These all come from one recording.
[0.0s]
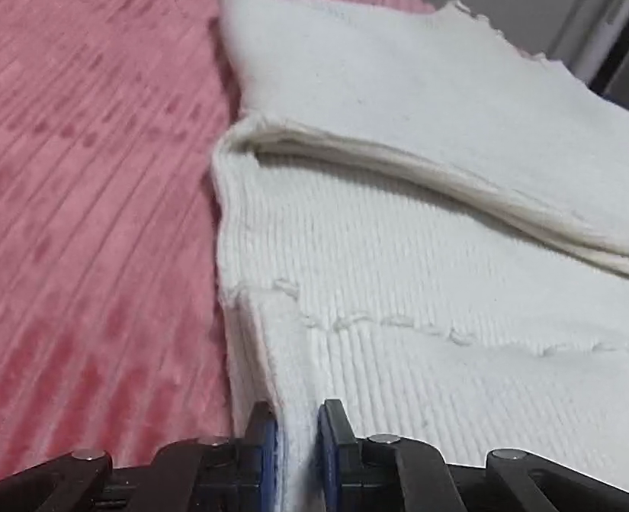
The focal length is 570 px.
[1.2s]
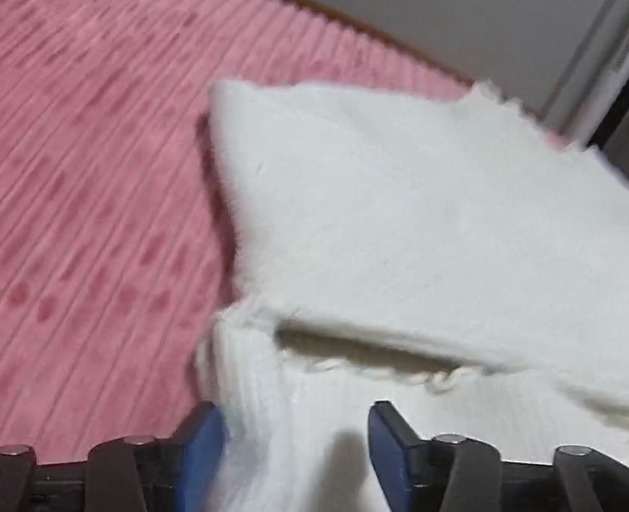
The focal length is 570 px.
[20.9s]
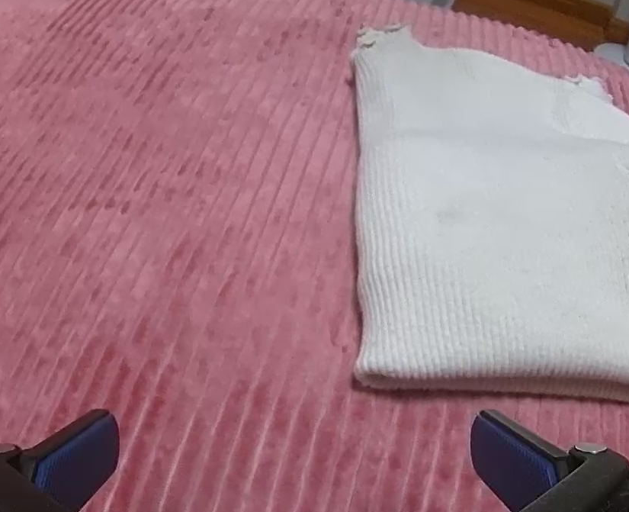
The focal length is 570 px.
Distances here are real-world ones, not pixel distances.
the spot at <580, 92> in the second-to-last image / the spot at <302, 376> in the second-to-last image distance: 167.9cm
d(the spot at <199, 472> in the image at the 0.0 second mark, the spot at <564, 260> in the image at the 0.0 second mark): 24.3cm
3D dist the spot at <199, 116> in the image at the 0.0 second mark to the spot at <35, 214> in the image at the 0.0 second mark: 10.2cm
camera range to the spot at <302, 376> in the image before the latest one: 19.3cm
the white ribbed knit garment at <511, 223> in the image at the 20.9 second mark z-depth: 35.2cm
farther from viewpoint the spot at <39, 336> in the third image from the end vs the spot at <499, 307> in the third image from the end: the spot at <499, 307> in the third image from the end
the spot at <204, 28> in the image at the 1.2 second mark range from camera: 35.9cm
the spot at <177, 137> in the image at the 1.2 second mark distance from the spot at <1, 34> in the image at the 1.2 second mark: 13.8cm
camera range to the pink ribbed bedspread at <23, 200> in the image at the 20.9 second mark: 36.6cm
